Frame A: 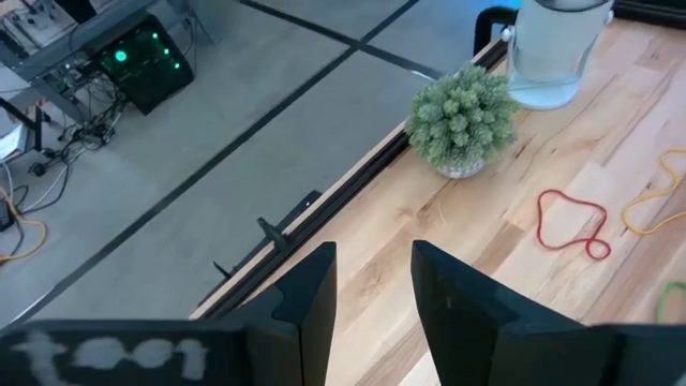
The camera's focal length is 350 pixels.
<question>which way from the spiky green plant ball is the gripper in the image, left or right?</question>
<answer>Left.</answer>
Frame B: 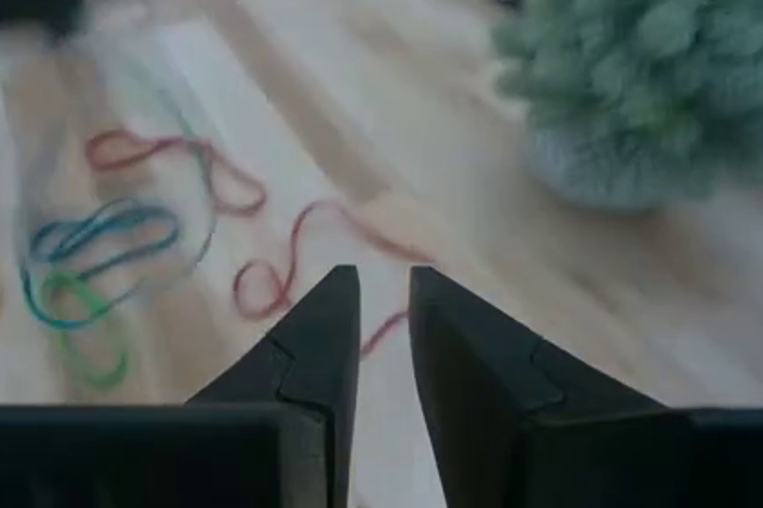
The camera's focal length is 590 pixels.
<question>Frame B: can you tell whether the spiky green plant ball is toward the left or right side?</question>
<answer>Right.</answer>
